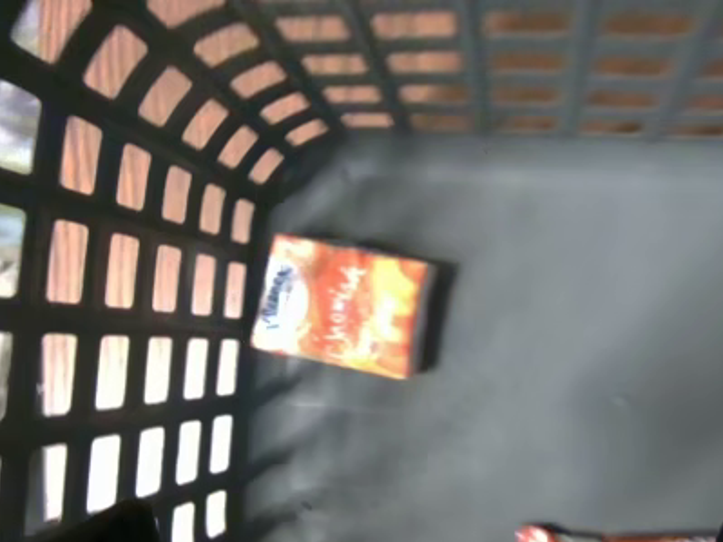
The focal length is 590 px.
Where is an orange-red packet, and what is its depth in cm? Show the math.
Position in the image: (345, 292)
Endpoints: (263, 289), (423, 322)
Size in the image = √((423 − 263)² + (322 − 289)²) = 163 px
Physical size ≈ 7.3 cm
Distance = focal length × physical size ÷ size in the image = 590 × 7.3 ÷ 163 = 26.4 cm
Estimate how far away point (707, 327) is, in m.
0.261
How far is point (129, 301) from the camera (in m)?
0.217
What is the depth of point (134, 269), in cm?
21.0
